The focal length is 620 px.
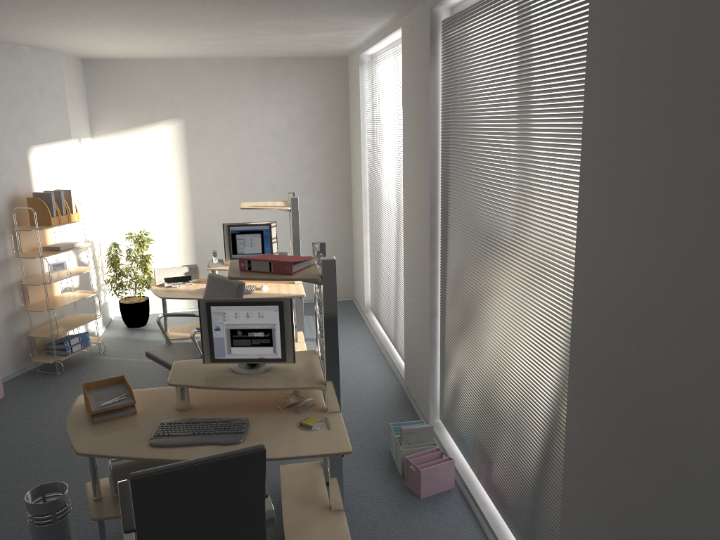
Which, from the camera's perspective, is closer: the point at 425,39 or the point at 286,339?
the point at 286,339

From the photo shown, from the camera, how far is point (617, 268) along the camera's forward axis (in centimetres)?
205

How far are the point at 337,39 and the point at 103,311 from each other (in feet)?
13.3

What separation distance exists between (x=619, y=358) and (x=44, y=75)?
5955 mm

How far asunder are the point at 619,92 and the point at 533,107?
787mm

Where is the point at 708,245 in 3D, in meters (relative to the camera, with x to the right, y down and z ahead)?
(0.91, -0.06, 1.63)

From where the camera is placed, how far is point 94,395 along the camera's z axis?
135 inches

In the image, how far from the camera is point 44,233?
6.01 metres

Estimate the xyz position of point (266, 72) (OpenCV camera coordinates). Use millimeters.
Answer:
(-1099, -2310, 7303)

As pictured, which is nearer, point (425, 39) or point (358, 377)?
point (425, 39)

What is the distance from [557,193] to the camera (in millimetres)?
2578

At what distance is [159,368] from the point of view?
5942 mm

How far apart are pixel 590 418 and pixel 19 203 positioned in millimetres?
5463

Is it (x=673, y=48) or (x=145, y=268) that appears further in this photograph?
(x=145, y=268)

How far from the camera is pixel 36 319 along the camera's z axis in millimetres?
6052

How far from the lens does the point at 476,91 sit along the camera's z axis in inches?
135

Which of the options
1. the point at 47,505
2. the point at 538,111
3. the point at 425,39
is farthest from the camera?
the point at 425,39

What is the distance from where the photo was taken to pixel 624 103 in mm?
1957

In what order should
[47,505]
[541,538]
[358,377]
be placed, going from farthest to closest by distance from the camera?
[358,377] > [47,505] > [541,538]

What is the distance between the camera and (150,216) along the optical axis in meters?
7.45

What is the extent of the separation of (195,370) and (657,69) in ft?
8.96

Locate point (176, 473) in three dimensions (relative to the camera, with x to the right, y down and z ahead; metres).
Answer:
(-0.65, 0.73, 2.23)

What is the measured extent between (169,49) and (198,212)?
1980mm
